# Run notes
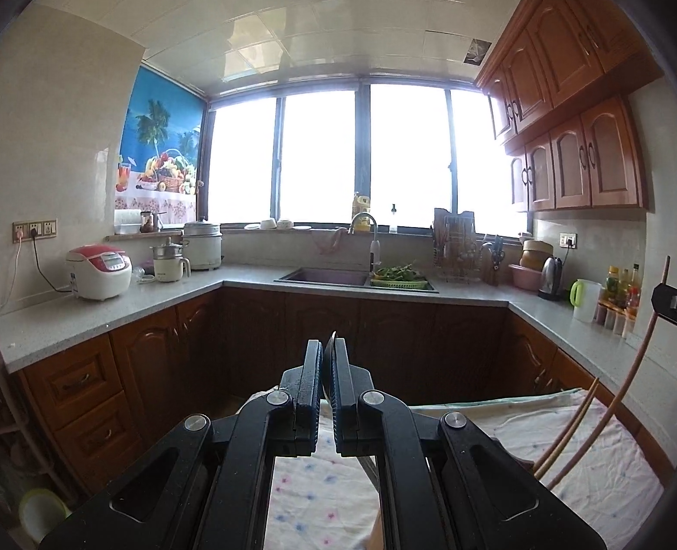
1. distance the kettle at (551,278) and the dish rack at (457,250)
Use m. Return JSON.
{"estimate_m": 0.58}
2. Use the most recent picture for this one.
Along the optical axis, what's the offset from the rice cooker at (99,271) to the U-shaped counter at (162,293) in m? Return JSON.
{"estimate_m": 0.26}
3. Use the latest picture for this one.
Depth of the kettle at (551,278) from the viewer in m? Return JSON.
{"estimate_m": 1.06}
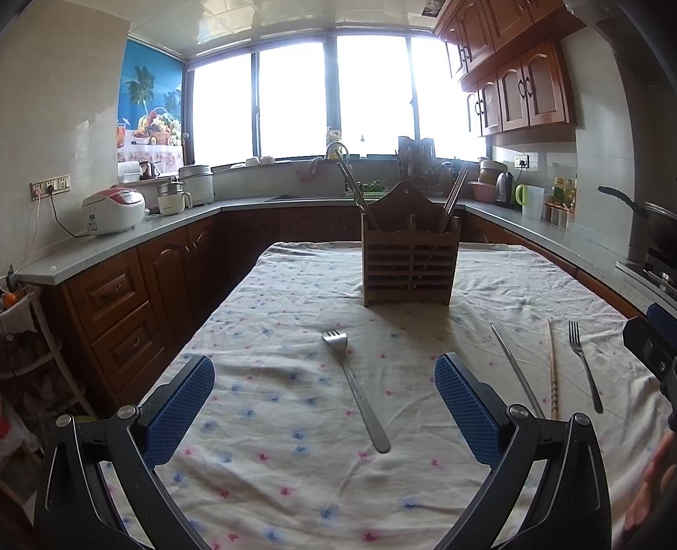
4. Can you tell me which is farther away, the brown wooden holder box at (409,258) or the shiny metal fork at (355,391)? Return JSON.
{"estimate": "brown wooden holder box"}
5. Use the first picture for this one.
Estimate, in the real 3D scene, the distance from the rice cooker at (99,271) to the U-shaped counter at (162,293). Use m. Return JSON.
{"estimate_m": 0.31}
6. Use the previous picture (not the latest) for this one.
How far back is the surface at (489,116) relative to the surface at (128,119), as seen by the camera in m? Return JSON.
{"estimate_m": 0.33}
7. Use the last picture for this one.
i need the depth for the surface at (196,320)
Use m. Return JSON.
{"estimate_m": 1.25}
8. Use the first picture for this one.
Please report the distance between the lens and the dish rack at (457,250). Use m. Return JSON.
{"estimate_m": 1.42}
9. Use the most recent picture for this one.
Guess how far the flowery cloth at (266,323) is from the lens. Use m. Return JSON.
{"estimate_m": 0.36}
